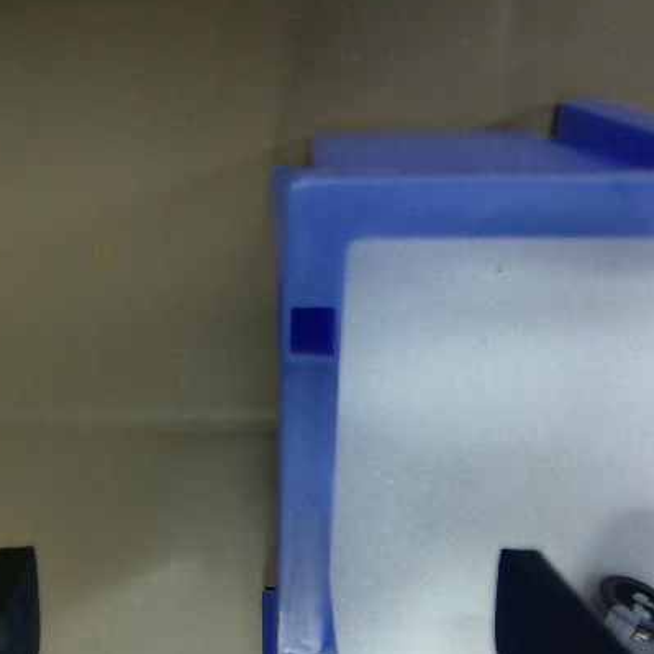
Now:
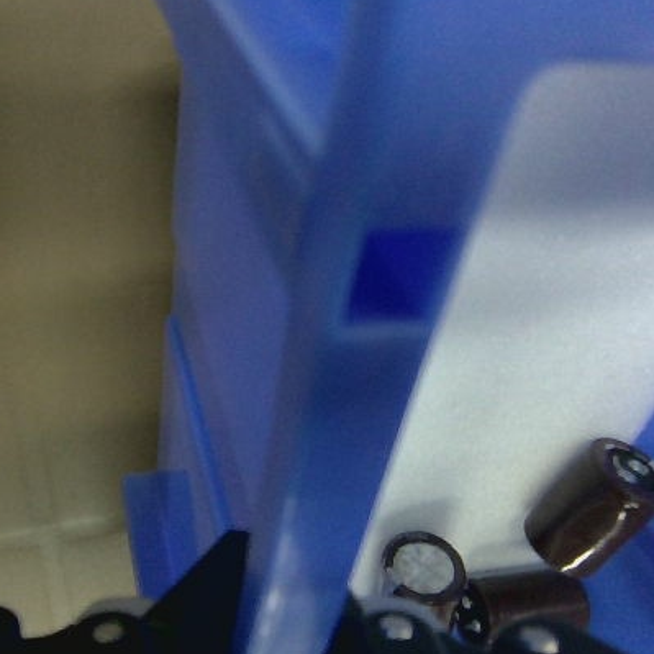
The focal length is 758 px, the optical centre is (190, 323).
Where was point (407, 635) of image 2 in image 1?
on the gripper
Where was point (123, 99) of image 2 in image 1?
out of view
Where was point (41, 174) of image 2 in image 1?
out of view
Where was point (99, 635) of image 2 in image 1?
on the gripper
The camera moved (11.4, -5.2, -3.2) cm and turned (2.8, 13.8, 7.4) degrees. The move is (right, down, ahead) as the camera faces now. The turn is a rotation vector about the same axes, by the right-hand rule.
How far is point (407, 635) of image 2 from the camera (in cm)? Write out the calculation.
Match in image 1: it moves with the camera, so can't triangulate
Depth ≈ 11.2 cm
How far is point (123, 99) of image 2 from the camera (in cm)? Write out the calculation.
Match in image 1: out of view, so can't triangulate
Depth ≈ 29.4 cm
